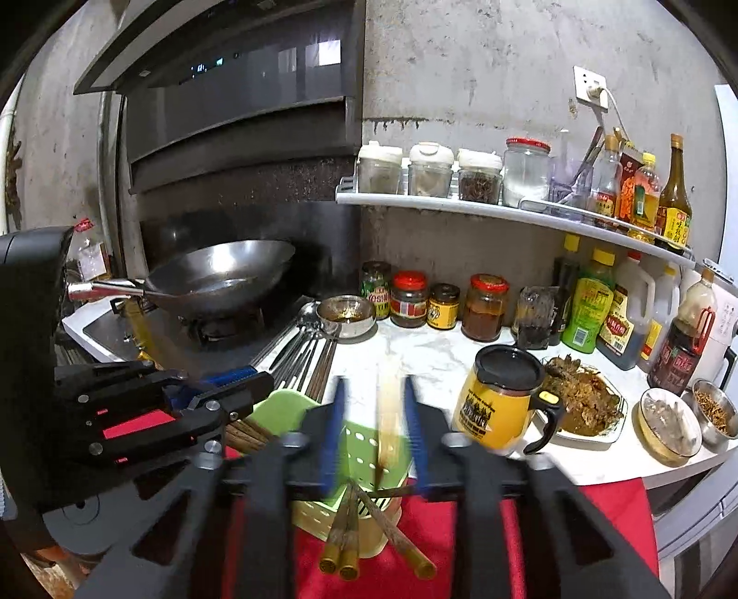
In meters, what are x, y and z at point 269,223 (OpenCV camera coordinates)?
(-0.264, -0.236, 0.674)

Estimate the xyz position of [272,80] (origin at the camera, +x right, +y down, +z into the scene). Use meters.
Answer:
(-0.223, -0.526, 0.445)

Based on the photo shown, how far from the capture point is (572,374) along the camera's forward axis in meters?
0.420

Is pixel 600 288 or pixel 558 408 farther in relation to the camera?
pixel 600 288

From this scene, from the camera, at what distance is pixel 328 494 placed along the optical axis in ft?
0.223

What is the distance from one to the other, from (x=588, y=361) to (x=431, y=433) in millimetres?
622

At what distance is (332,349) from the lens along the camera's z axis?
21.72 inches

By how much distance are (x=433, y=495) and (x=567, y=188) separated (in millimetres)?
546

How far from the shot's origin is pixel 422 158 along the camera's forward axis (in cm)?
42.8

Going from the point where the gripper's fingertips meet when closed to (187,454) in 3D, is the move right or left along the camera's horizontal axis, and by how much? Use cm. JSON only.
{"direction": "left", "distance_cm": 7.2}

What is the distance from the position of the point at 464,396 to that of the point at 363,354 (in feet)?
0.855

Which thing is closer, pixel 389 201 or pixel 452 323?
pixel 389 201

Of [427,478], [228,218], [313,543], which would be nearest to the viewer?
[427,478]

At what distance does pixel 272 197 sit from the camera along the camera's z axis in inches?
25.16

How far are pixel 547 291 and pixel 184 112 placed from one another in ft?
3.405

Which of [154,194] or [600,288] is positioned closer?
[600,288]

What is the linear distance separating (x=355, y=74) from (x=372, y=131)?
138 millimetres

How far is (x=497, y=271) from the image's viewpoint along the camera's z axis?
582 mm

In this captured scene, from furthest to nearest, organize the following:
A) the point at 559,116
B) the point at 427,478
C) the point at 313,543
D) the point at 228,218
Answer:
1. the point at 228,218
2. the point at 559,116
3. the point at 313,543
4. the point at 427,478

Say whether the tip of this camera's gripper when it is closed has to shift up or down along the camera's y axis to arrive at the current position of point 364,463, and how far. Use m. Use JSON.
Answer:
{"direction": "down", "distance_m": 0.108}

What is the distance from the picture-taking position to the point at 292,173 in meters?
0.601

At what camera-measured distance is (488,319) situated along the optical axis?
1.814 ft

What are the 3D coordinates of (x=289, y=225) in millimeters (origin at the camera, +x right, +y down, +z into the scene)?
(-205, -223, 662)

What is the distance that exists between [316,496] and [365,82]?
0.681 meters

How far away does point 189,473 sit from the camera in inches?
2.40

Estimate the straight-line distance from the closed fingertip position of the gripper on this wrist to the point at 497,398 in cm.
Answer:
20.2

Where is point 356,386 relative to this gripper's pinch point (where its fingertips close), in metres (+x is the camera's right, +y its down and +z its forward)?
(-0.027, 0.083, 0.333)
